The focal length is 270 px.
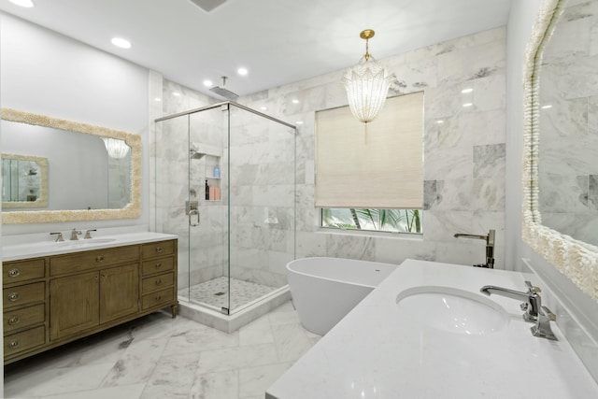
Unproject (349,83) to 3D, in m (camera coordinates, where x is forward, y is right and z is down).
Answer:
(2.25, 0.43, -0.98)

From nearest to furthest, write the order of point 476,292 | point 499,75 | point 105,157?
point 476,292, point 499,75, point 105,157

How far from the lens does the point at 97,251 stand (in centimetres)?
219

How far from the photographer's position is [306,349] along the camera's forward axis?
87.0 inches

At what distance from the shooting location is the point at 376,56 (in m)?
2.75

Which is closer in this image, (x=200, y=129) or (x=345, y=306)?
(x=345, y=306)

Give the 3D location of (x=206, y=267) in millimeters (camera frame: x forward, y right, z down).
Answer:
(3262, -1144, 839)

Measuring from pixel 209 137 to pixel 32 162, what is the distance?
5.02 ft

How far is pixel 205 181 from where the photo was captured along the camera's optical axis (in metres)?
3.18

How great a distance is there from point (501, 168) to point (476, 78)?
32.5 inches

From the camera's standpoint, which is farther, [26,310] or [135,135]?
[135,135]

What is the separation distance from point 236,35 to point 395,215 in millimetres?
2413

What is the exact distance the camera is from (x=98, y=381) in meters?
1.81

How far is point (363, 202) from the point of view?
295cm

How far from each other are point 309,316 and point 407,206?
145 cm

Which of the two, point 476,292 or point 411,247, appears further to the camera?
point 411,247

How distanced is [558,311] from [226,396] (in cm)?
179

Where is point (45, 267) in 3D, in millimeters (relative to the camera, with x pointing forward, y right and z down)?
(1901, -1820, 489)

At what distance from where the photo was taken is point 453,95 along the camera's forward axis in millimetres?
2434

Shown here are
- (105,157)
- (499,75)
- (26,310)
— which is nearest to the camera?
(26,310)

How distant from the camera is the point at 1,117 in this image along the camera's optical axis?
209 cm

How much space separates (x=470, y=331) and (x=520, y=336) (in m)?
0.27

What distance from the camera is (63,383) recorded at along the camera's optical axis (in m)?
1.79
